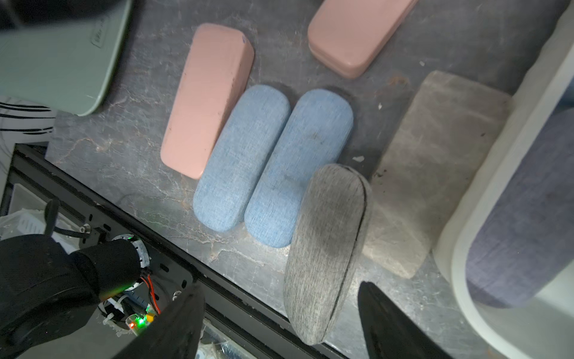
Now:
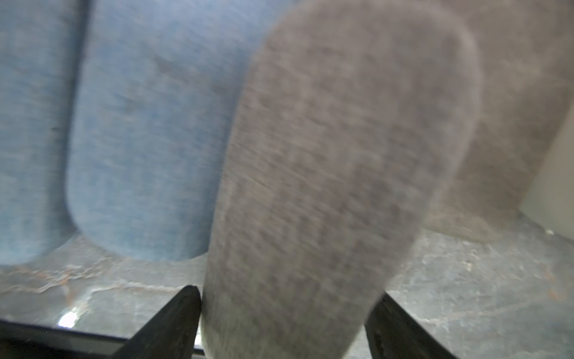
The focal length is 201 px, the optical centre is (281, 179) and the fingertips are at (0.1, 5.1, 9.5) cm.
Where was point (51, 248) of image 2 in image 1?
[230, 228]
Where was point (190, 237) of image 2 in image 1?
[281, 236]
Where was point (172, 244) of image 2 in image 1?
[274, 238]
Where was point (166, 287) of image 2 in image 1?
[251, 259]
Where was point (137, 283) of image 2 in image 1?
[240, 252]
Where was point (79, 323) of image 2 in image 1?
[211, 263]
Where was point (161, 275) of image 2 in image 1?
[251, 252]
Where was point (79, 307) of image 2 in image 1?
[214, 256]
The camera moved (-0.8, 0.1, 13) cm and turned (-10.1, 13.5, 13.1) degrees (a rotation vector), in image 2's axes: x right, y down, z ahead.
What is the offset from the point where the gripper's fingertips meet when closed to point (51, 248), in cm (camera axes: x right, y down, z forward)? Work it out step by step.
Match in image 1: (230, 228)
Lens distortion: small
Corrected for the turn = (230, 228) rotated by (10.1, -13.5, -13.1) degrees = (188, 211)
Disparity in x = 188 − 51 = 137 px
Pixels from centre = 188 − 281 = -93 px
Depth = (focal length × move right − pixels from centre × move ahead) / disparity = (201 × (-0.8) − (-93) × 13) / 137 = (-160.8 − (-1209)) / 137 = 1048.2 / 137 = 7.7 cm
Right of the camera = (x − centre x) × depth / focal length = (51 − 281) × 7.7 / 201 = -8.8 cm
Down from the camera = (y − centre y) × depth / focal length = (248 − 179) × 7.7 / 201 = 2.6 cm
From the fingertips = (right, down, depth) − fingertips = (-8.8, 2.6, 7.7) − (0.1, 5.1, 9.5) = (-8.9, -2.5, -1.8) cm
Between the fingers? no
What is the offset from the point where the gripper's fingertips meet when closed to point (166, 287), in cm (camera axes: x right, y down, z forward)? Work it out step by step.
Match in image 1: (251, 259)
Lens distortion: small
Corrected for the turn = (251, 259) rotated by (10.1, -13.5, -13.1) degrees = (219, 233)
Disparity in y = 233 − 287 = -54 px
Pixels from centre = 233 − 179 = 54 px
Depth = (focal length × move down − pixels from centre × move ahead) / disparity = (201 × 0.1 − 54 × 13) / (-54) = (20.1 − 702) / (-54) = -681.9 / (-54) = 12.6 cm
Right of the camera ≈ -7.2 cm
Down from the camera ≈ 6.4 cm
From the fingertips = (right, down, depth) − fingertips = (-7.2, 6.4, 12.6) − (0.1, 5.1, 9.5) = (-7.3, 1.3, 3.1) cm
Between the fingers? no
